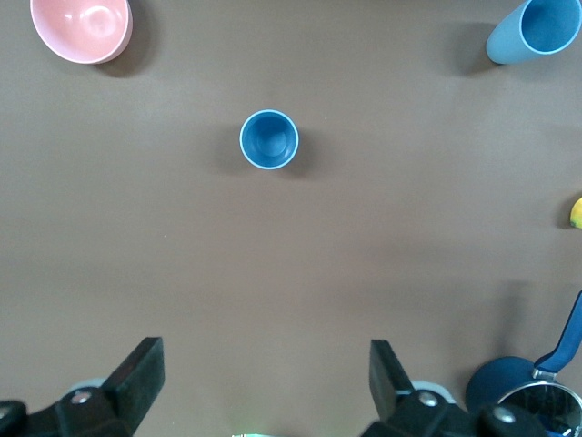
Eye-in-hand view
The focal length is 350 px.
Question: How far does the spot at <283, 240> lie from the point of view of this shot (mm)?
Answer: ~610 mm.

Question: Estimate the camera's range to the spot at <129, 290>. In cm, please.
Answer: ~63.0 cm.

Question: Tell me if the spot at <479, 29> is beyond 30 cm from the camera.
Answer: Yes.

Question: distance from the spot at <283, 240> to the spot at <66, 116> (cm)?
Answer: ~41.0 cm.

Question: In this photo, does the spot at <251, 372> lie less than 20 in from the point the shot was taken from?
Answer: No.

